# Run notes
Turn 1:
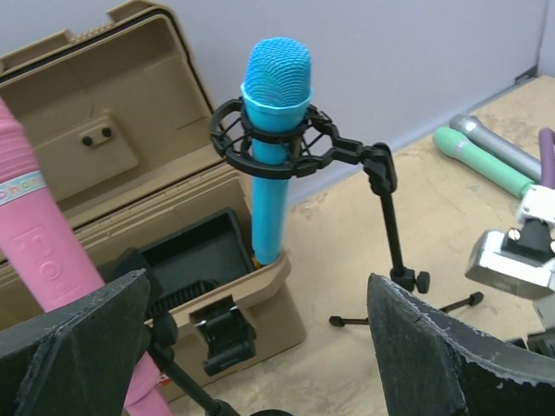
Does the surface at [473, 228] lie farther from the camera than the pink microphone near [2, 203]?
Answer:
Yes
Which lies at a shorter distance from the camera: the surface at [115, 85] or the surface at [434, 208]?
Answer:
The surface at [115, 85] is the nearer one.
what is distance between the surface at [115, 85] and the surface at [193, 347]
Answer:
346mm or so.
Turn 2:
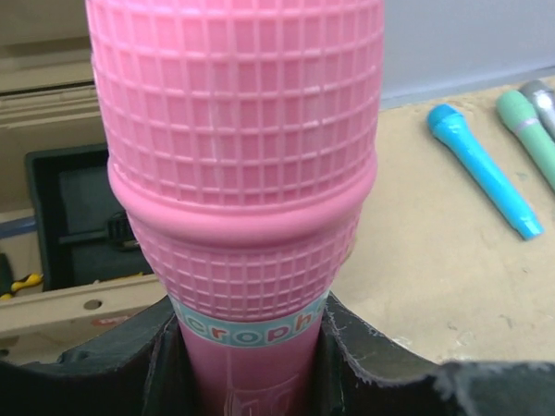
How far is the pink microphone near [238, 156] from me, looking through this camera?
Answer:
The depth is 60mm.
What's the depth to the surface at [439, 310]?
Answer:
About 486mm from the camera.
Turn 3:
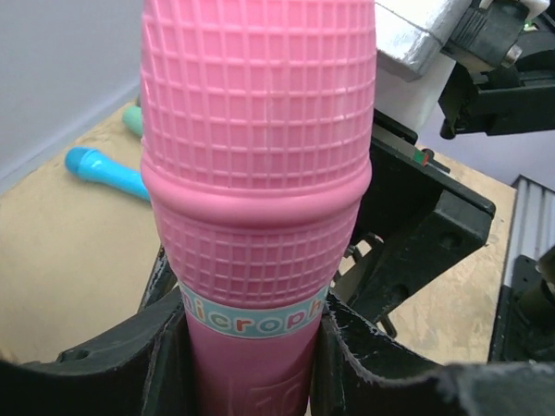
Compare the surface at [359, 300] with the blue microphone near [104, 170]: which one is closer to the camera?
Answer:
The surface at [359, 300] is closer.
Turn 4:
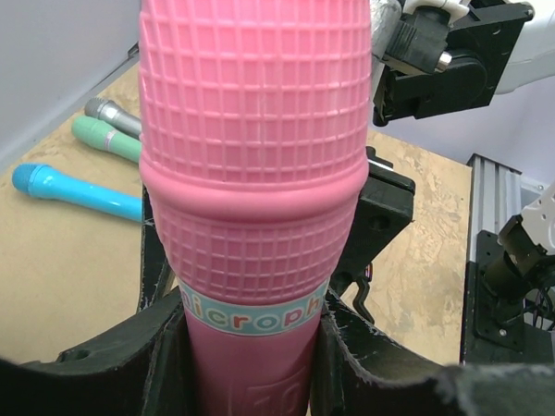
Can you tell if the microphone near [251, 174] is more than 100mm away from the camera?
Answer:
No
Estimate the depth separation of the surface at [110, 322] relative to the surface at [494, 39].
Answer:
I'd say 264mm.
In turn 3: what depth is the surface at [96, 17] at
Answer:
The surface at [96, 17] sits about 609mm away.
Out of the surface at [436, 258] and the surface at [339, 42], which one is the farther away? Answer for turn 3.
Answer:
The surface at [436, 258] is further.
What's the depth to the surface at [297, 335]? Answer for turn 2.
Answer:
Somewhere near 92mm.
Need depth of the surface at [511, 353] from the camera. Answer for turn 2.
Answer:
I'd estimate 460mm.
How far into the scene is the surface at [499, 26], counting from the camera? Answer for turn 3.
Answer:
Roughly 105mm.
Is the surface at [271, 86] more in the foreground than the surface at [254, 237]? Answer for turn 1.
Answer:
Yes
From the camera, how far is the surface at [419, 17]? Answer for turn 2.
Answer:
Roughly 548mm from the viewpoint.
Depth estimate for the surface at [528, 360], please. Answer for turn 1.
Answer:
Estimated at 72mm.
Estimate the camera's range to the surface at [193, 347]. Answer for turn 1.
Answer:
Close to 442mm.
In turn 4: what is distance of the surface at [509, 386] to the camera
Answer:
It's about 32mm away.
